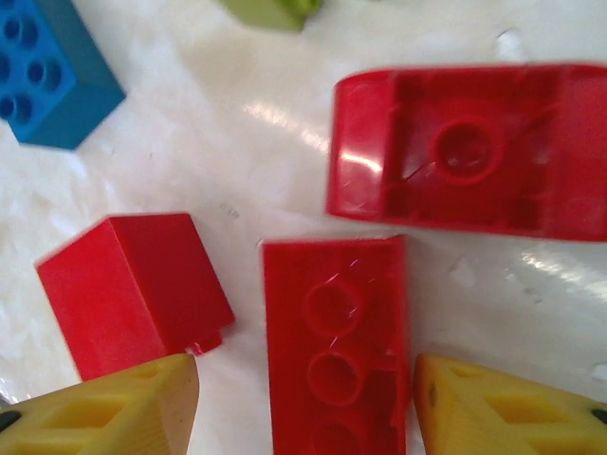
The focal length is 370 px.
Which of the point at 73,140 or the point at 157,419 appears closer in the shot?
the point at 157,419

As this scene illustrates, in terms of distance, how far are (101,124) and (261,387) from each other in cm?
10.5

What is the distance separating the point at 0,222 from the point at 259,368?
125mm

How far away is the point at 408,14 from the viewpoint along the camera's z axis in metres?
0.094

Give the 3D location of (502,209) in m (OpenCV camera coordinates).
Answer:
(0.038, -0.004, 0.071)

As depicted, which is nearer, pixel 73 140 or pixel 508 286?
pixel 508 286

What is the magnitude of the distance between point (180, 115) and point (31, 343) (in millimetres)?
114

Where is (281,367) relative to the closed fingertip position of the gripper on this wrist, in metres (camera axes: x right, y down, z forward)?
(-0.006, -0.003, -0.004)

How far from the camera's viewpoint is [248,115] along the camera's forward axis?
0.111 metres

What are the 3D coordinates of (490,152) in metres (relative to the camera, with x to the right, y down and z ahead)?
(0.036, -0.015, 0.072)

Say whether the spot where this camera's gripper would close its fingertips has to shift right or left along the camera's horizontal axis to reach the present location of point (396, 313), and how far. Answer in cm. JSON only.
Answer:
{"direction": "right", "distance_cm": 1.9}

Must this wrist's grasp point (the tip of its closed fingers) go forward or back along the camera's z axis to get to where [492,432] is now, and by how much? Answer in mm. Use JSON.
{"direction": "back", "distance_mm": 36}

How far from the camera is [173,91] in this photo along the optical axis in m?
0.119

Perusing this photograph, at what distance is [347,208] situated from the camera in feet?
0.275

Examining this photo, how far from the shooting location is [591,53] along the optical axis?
0.268 ft

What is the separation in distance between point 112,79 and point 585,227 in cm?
13.9

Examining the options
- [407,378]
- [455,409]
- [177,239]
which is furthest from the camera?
[177,239]

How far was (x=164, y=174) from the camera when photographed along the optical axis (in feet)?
0.402

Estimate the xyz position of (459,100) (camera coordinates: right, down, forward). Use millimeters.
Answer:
(31, -26, 73)

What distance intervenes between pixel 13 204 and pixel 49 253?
0.089 feet

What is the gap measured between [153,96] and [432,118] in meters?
0.092

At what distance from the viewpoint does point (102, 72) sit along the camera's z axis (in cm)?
12.2

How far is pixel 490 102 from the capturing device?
0.234 ft

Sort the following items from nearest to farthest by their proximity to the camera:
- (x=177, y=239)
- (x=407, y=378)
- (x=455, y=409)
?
(x=455, y=409) → (x=407, y=378) → (x=177, y=239)

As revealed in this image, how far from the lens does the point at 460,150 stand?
74mm

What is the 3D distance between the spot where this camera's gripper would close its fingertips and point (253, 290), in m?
0.031

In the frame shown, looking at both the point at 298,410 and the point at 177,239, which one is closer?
the point at 298,410
